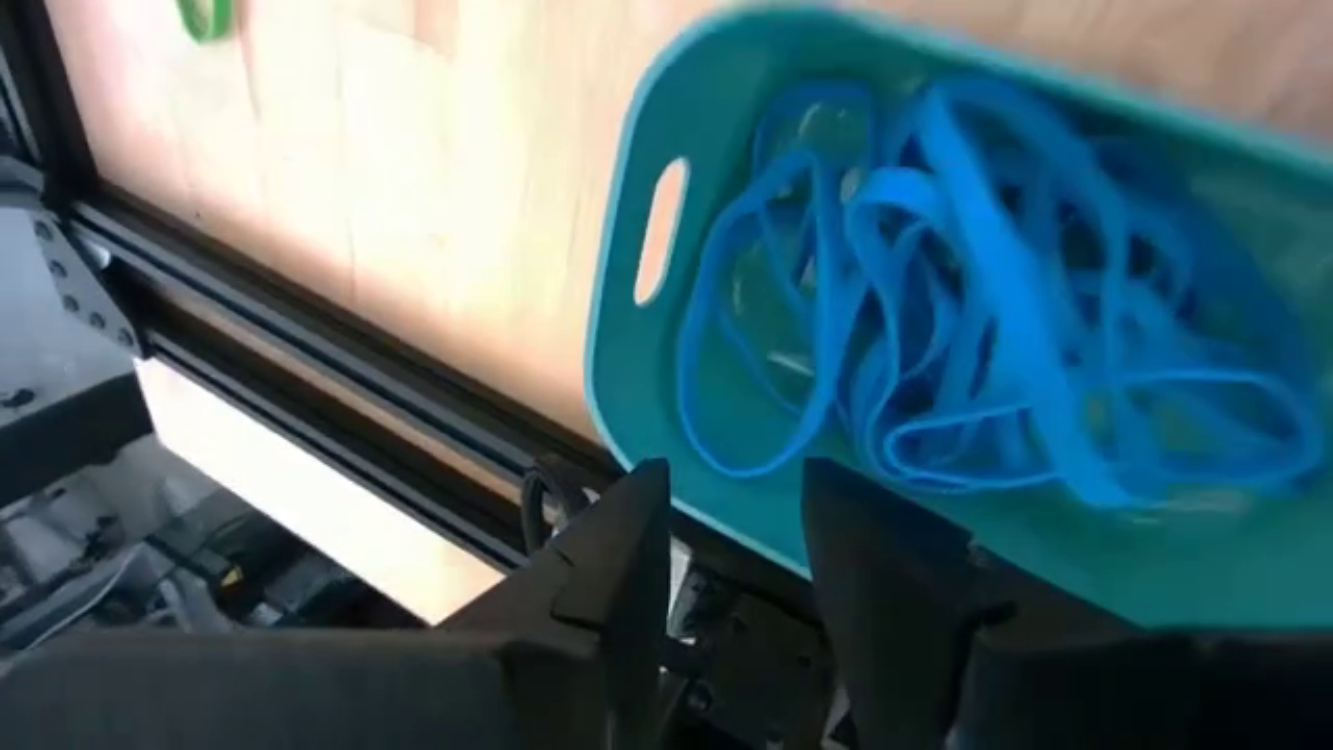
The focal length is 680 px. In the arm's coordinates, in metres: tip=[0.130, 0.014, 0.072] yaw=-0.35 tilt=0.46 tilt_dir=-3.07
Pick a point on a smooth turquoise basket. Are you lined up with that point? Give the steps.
Smooth turquoise basket: at (648, 313)
Where the gripper would land: (815, 358)
Gap right in the image: about -0.038 m
Gap up in the image: about 0.007 m
Image right, in the arm's axes = (cos(yaw), sin(yaw)) = (cos(-0.35), sin(-0.35)) = (0.939, -0.343)
Image up, in the arm's axes = (-sin(yaw), cos(yaw)) = (0.343, 0.939)
Move = gap right * image right + gap up * image up = -0.038 * (0.939, -0.343) + 0.007 * (0.343, 0.939) = (-0.033, 0.020) m
Goal = tip + move = (0.130, 0.014) + (-0.033, 0.020) = (0.097, 0.034) m
Length of the move = sqrt((-0.033)^2 + 0.020^2) = 0.039 m
Lined up (within 0.02 m)? 0.039 >= 0.02, so no
